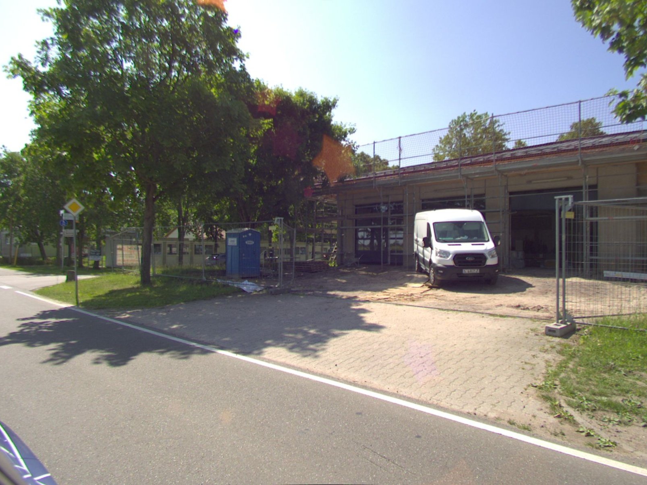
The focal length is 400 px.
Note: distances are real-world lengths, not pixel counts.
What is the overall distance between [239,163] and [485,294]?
8.13m

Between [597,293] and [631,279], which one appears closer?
[597,293]

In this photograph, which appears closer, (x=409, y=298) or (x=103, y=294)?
(x=409, y=298)

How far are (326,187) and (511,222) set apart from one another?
8.58 meters

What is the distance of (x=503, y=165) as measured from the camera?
52.9 feet

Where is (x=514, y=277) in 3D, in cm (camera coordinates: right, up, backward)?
(673, -119, -1409)

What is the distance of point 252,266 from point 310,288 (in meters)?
5.48

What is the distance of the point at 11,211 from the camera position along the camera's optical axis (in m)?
40.0

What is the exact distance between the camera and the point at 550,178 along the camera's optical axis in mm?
17165

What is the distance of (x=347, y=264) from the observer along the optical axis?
2271 centimetres

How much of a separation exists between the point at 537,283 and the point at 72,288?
15.6 meters

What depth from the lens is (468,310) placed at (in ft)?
25.8

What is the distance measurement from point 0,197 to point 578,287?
58.8 meters

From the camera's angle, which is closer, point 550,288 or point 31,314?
point 31,314

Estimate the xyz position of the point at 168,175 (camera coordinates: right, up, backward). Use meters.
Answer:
(-4.87, 2.06, -12.72)

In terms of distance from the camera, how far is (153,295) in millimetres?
11807

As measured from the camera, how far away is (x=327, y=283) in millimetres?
15483

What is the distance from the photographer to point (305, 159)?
17.1 metres

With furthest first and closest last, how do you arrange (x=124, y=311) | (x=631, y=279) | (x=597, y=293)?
(x=631, y=279) → (x=597, y=293) → (x=124, y=311)

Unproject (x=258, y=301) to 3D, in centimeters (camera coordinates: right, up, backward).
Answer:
(-164, -145, -1024)

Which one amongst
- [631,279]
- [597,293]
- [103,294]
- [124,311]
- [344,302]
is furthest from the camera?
[631,279]

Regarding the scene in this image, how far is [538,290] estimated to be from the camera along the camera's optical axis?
1120 cm

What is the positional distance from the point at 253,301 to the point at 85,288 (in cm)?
768
